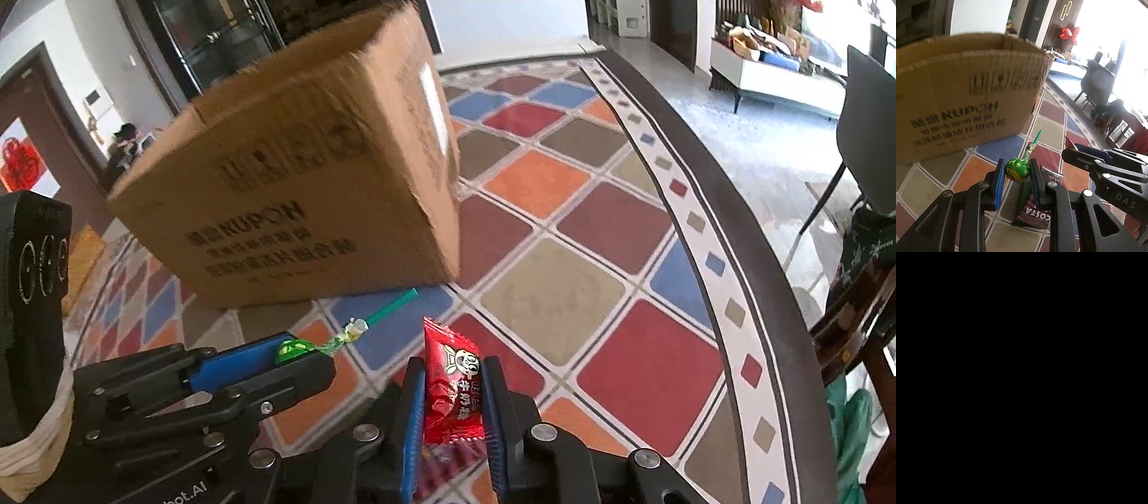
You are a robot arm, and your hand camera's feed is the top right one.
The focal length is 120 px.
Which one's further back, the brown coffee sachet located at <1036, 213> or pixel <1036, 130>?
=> pixel <1036, 130>
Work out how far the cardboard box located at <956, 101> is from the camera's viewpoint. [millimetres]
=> 100
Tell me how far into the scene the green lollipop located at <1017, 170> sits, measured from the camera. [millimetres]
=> 108
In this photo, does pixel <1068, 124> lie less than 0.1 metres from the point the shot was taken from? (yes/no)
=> No.
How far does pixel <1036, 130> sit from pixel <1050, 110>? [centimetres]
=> 8.8
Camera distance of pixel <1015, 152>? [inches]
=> 7.8
